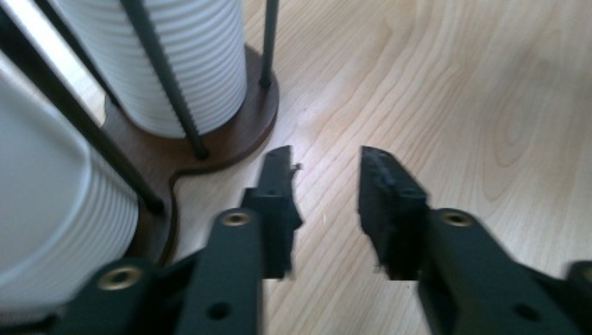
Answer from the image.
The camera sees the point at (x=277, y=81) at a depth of 20.3 centimeters.
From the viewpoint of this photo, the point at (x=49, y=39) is 21.6 centimeters away.
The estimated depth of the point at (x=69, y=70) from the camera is 20.5 centimeters.
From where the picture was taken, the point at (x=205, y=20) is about 12.0 centimeters away.
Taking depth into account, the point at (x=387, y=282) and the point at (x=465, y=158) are 10.4 centimeters apart.
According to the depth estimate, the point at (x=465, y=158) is 20.4 centimeters from the camera.
